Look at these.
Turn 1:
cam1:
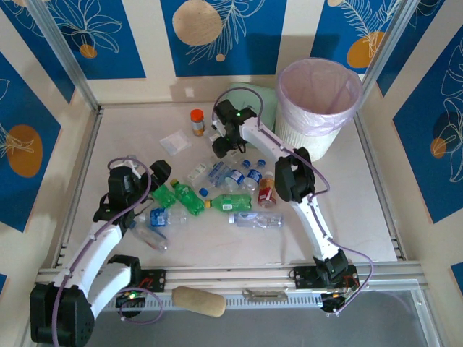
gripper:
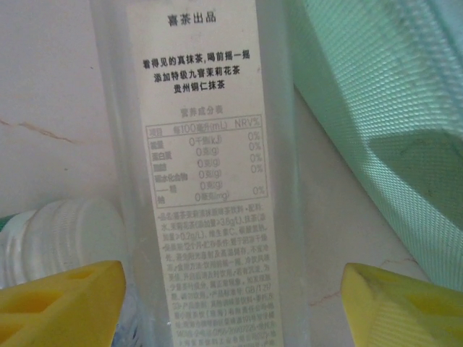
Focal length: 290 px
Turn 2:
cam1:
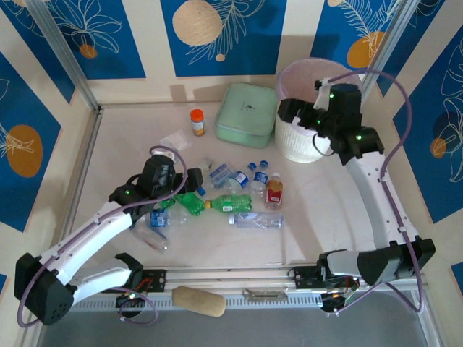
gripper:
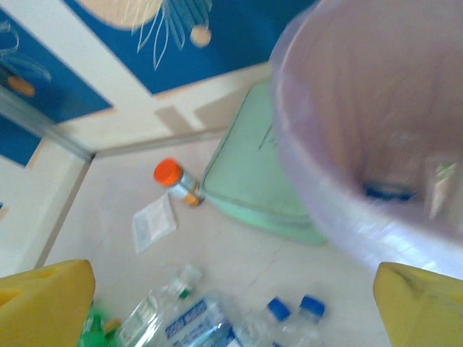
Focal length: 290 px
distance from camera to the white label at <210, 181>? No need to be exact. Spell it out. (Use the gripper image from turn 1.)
Eight centimetres.
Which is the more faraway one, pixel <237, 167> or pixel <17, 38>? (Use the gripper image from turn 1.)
Pixel <17, 38>.
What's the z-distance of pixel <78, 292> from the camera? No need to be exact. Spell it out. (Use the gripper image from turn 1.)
Seven centimetres.
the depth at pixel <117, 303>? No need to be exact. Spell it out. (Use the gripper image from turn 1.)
Nine centimetres.
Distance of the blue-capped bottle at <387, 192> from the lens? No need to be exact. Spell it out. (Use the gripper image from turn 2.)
Thirty-four centimetres.
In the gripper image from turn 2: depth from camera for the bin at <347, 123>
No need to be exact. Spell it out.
Thirty-one centimetres.
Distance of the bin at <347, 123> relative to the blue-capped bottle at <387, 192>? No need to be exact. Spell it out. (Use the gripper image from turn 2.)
Ten centimetres.
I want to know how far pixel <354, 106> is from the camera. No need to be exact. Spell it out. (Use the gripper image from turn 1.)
Nine centimetres.
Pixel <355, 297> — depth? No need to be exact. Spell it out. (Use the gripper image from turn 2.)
Thirty-seven centimetres.
